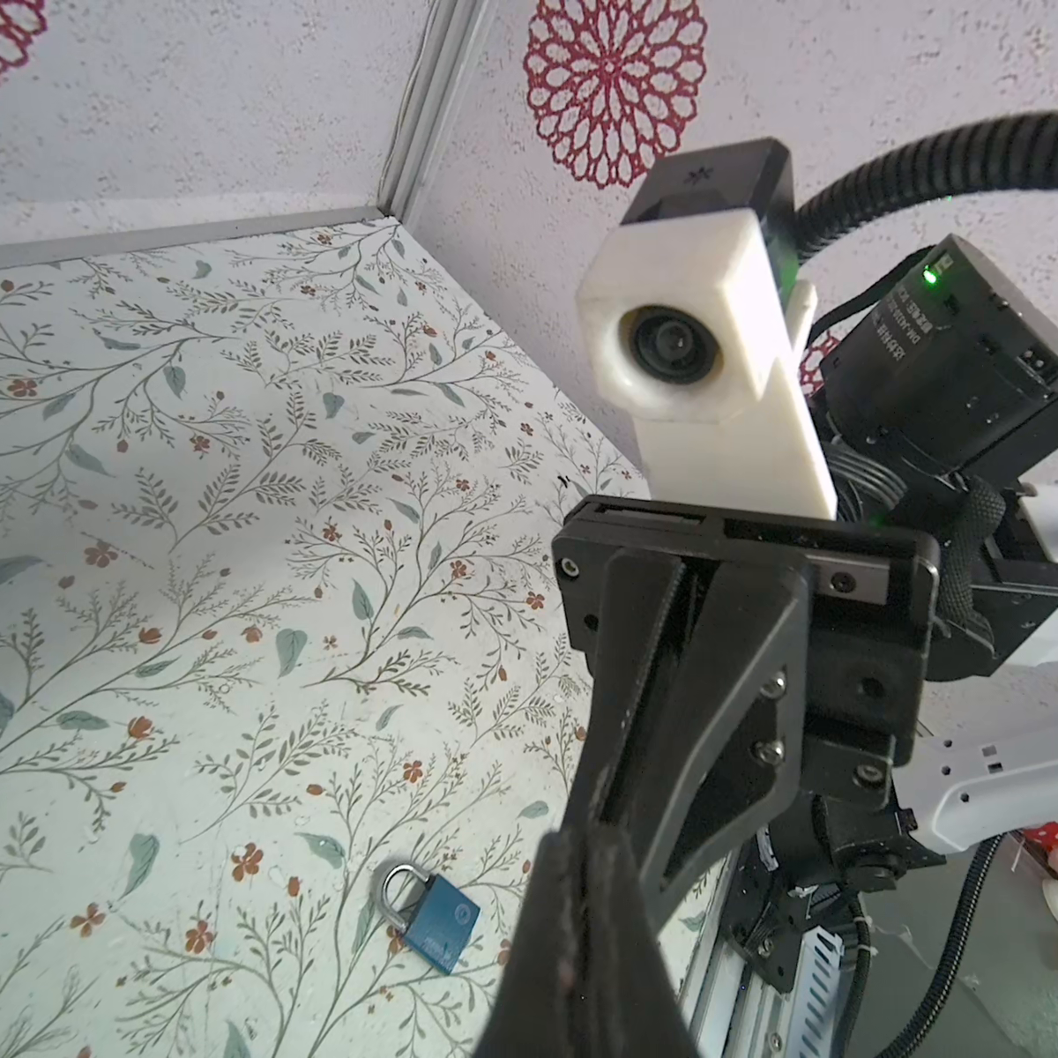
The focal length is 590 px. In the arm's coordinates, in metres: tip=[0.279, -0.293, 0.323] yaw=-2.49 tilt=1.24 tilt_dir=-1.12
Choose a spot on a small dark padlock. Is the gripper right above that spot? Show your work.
Small dark padlock: at (440, 927)
Spot straight below the gripper: (260, 1014)
Offset right in the picture: about 0.086 m
Offset up in the picture: about 0.039 m
Picture right, in the arm's axes = (cos(yaw), sin(yaw)) = (cos(-2.49), sin(-2.49)) = (-0.795, -0.606)
Picture up, in the arm's axes = (-sin(yaw), cos(yaw)) = (0.606, -0.795)
Move = offset right * picture right + offset up * picture up = 0.086 * (-0.795, -0.606) + 0.039 * (0.606, -0.795) = (-0.045, -0.083) m
Target = tip + move = (0.279, -0.293) + (-0.045, -0.083) = (0.234, -0.376) m
Distance to move = sqrt((-0.045)^2 + (-0.083)^2) = 0.094 m
Lined up (within 0.02 m)? 0.094 >= 0.02, so no
